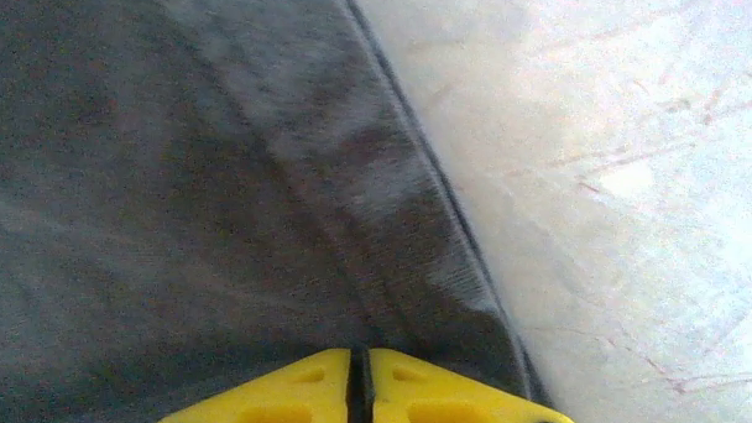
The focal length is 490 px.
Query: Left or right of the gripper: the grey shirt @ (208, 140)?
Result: Left, that's it.
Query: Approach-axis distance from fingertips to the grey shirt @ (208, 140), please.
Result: Around 0.011 meters to go.
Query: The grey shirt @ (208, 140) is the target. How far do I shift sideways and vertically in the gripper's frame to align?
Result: Go 0.026 meters to the left and 0.043 meters up.
